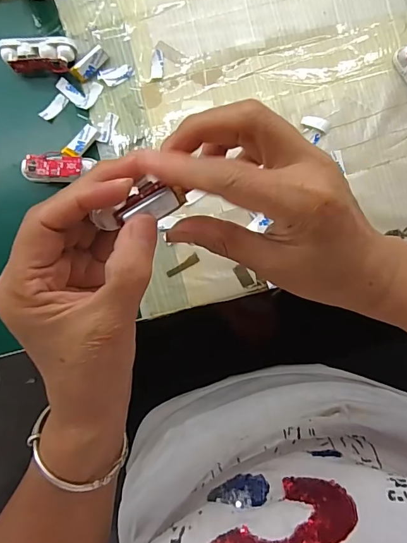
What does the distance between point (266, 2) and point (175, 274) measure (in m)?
0.256

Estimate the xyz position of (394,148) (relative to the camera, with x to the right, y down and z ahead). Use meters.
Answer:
(0.169, -0.108, 0.333)

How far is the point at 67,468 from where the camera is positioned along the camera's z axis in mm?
255

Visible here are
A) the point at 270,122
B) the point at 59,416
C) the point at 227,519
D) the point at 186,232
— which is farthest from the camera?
the point at 227,519

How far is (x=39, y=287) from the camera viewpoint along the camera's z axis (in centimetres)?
20.7

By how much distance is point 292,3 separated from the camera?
338mm

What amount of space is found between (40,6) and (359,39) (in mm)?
290

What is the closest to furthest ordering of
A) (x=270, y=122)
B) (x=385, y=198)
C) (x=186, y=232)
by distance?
(x=270, y=122)
(x=186, y=232)
(x=385, y=198)

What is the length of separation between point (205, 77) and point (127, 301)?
0.238 m

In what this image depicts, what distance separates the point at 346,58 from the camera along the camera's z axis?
33.5cm

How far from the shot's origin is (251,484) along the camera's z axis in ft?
0.986

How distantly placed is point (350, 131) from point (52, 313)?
27.6 cm

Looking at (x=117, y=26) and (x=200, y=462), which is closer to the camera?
(x=117, y=26)

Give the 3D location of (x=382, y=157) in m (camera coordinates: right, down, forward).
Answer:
(0.158, -0.101, 0.333)

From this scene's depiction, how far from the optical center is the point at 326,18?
1.099 feet

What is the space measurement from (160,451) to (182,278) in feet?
0.649

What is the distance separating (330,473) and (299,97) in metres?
0.299

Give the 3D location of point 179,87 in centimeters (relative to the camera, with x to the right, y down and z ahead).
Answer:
(-2.1, -16.3, 34.8)

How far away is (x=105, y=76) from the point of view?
0.349 m

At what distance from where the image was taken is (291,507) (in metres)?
0.270

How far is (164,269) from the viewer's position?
1.142ft

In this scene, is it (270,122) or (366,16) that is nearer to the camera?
(270,122)
